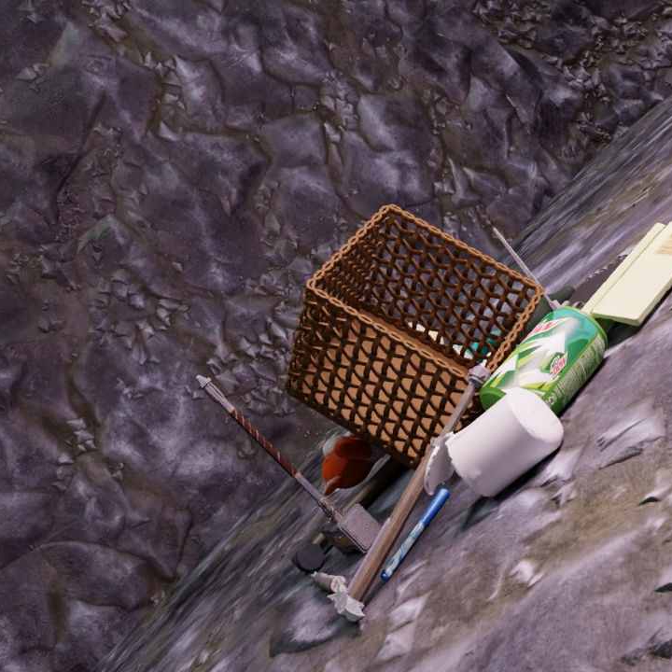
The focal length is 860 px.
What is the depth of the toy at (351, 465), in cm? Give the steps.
Edge pixels: (351, 433), (351, 487)
True span across the line of sight ≈ 8.9 cm
Span in pixels = 487 − 433 = 54 px
Distance = focal length × true span / span in pixels = 860 × 8.9 / 54 = 141.7 cm
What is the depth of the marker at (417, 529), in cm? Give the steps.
Edge pixels: (447, 488), (381, 579)
True span across the line of sight ≈ 13.0 cm
Span in pixels = √((447 − 381)² + (579 − 488)²) = 112 px
Distance = focal length × true span / span in pixels = 860 × 13.0 / 112 = 99.8 cm
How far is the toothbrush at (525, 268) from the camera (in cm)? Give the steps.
Edge pixels: (491, 229), (558, 309)
True span across the line of sight ≈ 16.5 cm
Span in pixels = √((558 − 491)² + (309 − 229)²) = 104 px
Distance = focal length × true span / span in pixels = 860 × 16.5 / 104 = 136.4 cm
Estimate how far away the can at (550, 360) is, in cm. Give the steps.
Edge pixels: (574, 307), (484, 408)
True span across the line of sight ≈ 15.2 cm
Span in pixels = √((574 − 484)² + (408 − 307)²) = 135 px
Distance = focal length × true span / span in pixels = 860 × 15.2 / 135 = 96.8 cm
